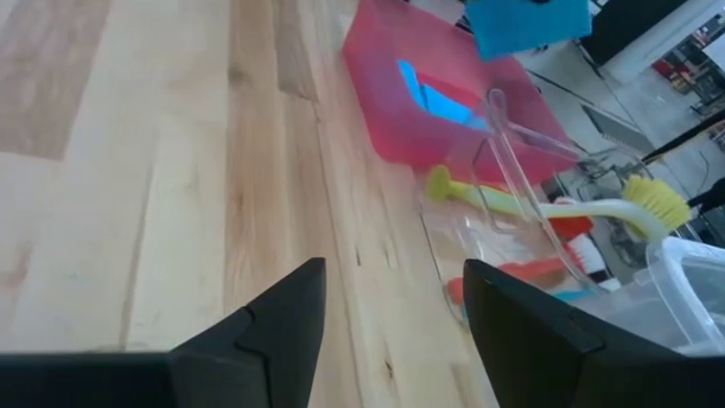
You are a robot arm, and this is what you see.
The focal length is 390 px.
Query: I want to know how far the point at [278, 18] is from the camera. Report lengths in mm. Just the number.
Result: 418
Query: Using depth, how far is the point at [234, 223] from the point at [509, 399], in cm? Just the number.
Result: 20.3
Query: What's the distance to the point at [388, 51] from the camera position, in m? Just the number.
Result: 0.358
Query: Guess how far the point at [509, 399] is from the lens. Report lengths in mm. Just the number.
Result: 81
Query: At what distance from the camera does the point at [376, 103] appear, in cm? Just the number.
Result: 36.8
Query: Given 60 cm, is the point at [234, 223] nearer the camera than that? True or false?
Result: true
